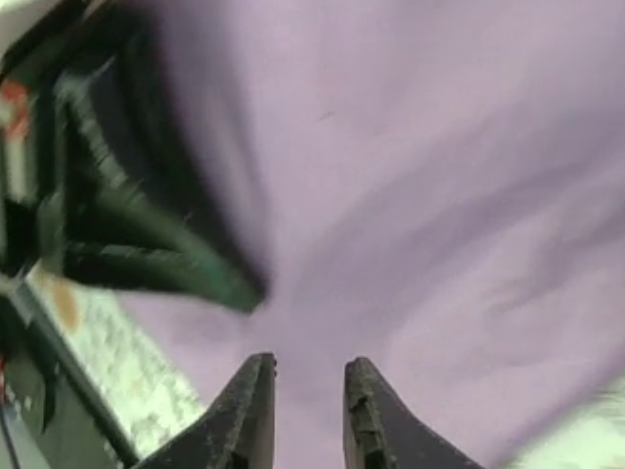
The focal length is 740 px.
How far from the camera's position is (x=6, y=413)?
0.644 meters

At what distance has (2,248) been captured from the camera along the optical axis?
0.893 ft

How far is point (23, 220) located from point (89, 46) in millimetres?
75

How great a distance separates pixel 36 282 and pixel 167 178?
0.290m

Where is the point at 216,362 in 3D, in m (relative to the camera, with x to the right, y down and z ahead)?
(-0.046, 0.062, 0.356)

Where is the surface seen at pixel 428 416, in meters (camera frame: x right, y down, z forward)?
(0.040, 0.063, 0.251)

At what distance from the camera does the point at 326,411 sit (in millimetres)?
296

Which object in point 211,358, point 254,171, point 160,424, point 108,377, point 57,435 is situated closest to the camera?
point 254,171

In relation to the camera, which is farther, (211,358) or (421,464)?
(211,358)

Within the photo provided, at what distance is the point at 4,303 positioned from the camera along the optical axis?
585mm

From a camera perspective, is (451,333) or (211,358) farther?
(211,358)

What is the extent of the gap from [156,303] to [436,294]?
197 millimetres

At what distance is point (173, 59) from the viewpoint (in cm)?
32.8

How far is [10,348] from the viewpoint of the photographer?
0.583 metres

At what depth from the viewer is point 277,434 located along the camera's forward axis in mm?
328

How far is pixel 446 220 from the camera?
229 millimetres

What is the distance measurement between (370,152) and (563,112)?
0.236ft

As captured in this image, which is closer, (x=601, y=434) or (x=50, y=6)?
(x=601, y=434)

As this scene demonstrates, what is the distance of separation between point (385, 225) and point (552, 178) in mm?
66

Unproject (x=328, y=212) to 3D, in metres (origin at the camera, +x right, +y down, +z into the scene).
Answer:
(0.006, -0.008, 0.270)

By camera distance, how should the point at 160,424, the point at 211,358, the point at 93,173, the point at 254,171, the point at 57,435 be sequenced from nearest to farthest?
the point at 93,173
the point at 254,171
the point at 211,358
the point at 160,424
the point at 57,435

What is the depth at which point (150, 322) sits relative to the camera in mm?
401
